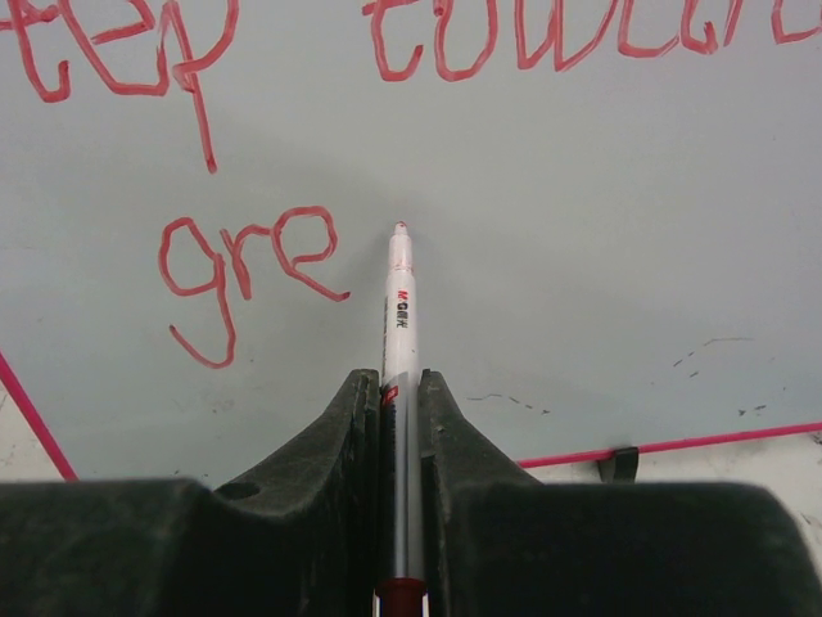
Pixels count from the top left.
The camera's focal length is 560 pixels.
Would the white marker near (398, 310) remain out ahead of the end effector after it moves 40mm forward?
No
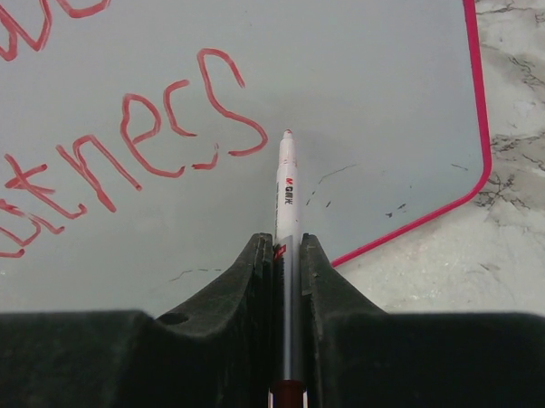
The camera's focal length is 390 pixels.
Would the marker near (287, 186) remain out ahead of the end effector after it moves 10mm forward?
Yes
